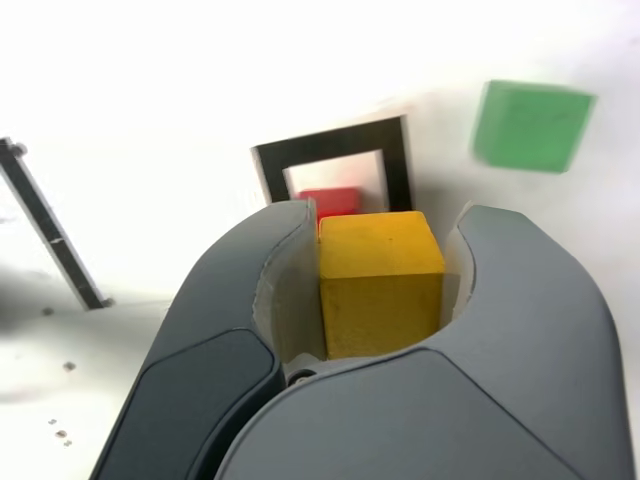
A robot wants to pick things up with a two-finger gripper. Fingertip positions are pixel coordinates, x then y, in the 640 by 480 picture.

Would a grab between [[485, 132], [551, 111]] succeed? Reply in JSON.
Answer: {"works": false, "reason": "too_narrow"}

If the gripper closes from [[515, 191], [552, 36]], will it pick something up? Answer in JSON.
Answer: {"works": true}

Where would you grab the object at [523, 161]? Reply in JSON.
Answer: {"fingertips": [[440, 129], [596, 120]]}

